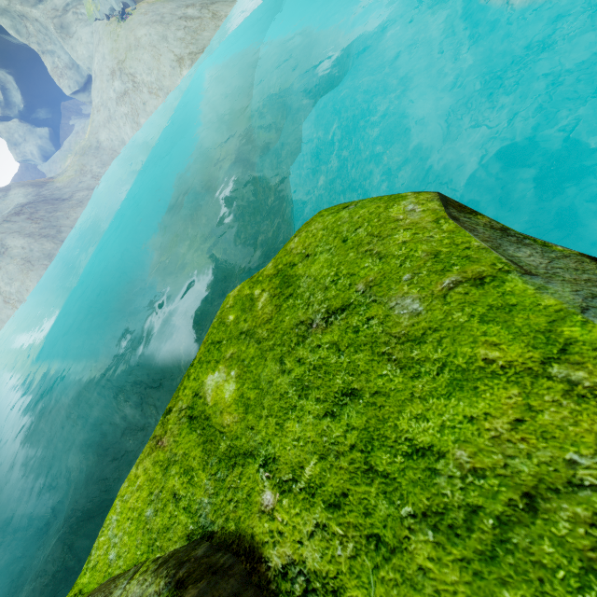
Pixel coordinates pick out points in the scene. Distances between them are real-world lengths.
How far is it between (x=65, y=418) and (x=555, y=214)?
94.9 feet

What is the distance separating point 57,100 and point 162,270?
174 ft

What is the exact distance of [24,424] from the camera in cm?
2419

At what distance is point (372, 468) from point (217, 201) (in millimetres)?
24478

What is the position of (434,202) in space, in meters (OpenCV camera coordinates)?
(0.52, -0.37, 1.15)

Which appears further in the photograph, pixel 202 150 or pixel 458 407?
pixel 202 150

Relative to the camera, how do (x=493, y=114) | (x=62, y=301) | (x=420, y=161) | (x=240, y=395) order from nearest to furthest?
1. (x=240, y=395)
2. (x=493, y=114)
3. (x=420, y=161)
4. (x=62, y=301)

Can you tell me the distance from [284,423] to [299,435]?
0.09 meters

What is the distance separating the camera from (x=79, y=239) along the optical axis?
89.1 feet

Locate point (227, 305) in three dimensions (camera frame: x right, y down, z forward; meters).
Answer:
(-0.41, 0.04, 1.73)

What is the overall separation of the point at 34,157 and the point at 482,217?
68.5 metres

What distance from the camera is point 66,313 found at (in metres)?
23.2

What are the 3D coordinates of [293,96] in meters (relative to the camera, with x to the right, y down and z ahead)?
(-0.28, -11.19, 16.55)

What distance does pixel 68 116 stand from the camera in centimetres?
5153

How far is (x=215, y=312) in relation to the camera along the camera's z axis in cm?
1950

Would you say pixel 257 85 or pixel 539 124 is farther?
pixel 257 85

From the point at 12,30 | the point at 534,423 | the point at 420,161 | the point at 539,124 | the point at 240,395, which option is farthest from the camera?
the point at 12,30

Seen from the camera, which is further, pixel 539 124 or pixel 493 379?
pixel 539 124

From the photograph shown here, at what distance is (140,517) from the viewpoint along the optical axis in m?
1.47

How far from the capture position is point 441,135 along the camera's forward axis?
646 centimetres

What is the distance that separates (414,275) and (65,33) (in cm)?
5352

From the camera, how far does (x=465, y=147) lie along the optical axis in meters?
5.87

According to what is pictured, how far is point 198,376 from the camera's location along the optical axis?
5.47 ft
